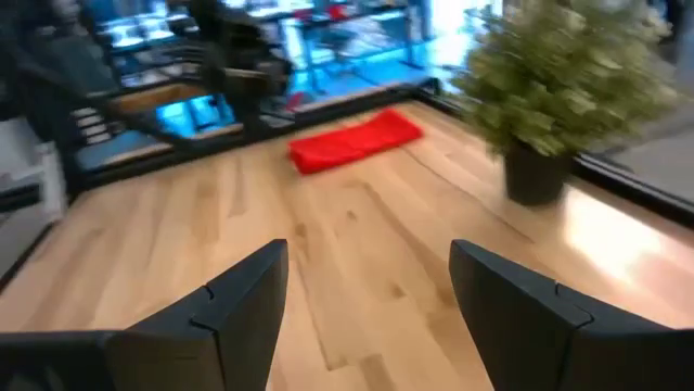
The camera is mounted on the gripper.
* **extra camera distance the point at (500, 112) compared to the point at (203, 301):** 254 millimeters.
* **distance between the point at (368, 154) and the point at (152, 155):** 470 millimeters.
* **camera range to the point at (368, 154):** 598 millimeters.
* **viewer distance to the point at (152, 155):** 743 millimeters.
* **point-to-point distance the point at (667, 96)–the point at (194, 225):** 534 millimeters.
